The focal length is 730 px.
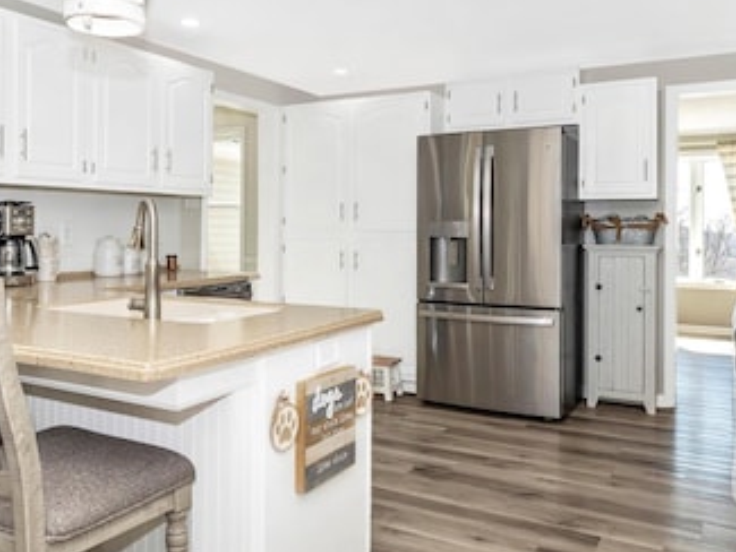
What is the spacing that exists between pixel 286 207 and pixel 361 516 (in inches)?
140

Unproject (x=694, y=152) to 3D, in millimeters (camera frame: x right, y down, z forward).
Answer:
(3661, -1419, 8773)

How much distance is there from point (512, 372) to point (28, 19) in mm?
3405

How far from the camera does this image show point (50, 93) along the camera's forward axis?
334 centimetres

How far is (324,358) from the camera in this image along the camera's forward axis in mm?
2136

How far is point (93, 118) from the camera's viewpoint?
11.7 feet

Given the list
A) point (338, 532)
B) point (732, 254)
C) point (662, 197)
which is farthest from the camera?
point (732, 254)

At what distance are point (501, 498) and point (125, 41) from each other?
310 centimetres

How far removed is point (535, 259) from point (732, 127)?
4.72 metres

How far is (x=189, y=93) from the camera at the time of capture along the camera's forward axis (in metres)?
4.23

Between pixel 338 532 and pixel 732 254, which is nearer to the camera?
pixel 338 532

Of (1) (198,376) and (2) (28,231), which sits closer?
(1) (198,376)

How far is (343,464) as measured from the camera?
7.33 ft

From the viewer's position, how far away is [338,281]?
5511 mm

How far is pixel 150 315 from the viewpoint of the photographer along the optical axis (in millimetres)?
2067

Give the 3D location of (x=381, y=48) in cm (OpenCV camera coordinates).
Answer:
(7, -144, 463)

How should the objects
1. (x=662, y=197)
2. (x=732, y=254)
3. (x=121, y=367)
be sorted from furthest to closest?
(x=732, y=254) → (x=662, y=197) → (x=121, y=367)

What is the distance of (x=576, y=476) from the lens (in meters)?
3.70

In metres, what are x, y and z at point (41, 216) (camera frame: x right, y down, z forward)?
(-1.72, -0.32, 3.69)

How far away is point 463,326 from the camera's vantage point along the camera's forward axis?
488cm

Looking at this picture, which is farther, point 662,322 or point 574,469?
point 662,322

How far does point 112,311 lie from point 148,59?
206 centimetres

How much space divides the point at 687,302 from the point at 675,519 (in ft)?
19.8
